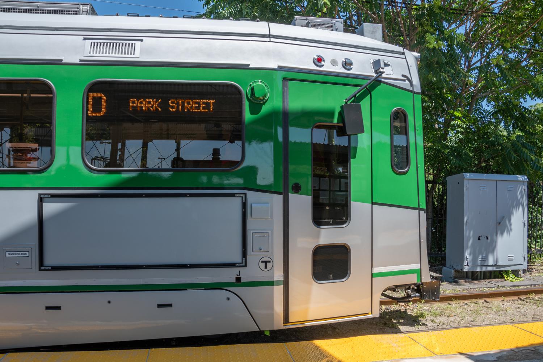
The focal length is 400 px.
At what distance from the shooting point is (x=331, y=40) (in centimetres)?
418

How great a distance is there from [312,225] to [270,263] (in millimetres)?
562

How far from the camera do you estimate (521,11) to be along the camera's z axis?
934 centimetres

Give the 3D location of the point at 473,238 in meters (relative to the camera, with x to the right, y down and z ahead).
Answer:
(3.86, 1.09, 7.61)

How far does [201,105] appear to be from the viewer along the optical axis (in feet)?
12.3

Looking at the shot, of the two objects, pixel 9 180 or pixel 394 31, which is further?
pixel 394 31

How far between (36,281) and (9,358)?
63 centimetres

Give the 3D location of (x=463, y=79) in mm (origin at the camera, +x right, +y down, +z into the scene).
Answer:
(4389, -2317, 9117)

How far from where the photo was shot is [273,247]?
3779 mm

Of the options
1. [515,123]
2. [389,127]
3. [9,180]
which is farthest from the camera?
[515,123]

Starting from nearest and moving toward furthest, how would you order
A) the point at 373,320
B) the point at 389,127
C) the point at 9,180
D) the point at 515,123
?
the point at 9,180
the point at 389,127
the point at 373,320
the point at 515,123

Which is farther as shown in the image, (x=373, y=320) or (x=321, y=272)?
(x=373, y=320)

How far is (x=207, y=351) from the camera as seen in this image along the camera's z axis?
360cm

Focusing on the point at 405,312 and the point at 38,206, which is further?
the point at 405,312

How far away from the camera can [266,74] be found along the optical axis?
3.87 m

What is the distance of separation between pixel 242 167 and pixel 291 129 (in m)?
0.63

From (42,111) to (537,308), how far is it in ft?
22.8

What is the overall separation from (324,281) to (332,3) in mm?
6808

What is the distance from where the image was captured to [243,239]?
372 centimetres

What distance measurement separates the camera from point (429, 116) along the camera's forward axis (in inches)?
352

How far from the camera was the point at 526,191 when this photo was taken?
26.5 ft

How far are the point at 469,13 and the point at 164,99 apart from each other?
29.5 feet

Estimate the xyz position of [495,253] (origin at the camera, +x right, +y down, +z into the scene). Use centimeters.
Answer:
(436, 141, 775)
